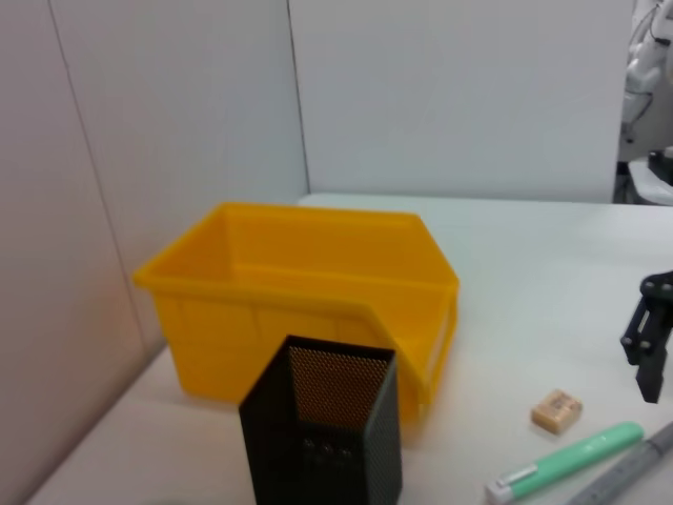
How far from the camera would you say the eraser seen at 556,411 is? Approximately 458mm.
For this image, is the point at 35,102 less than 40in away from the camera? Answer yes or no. Yes
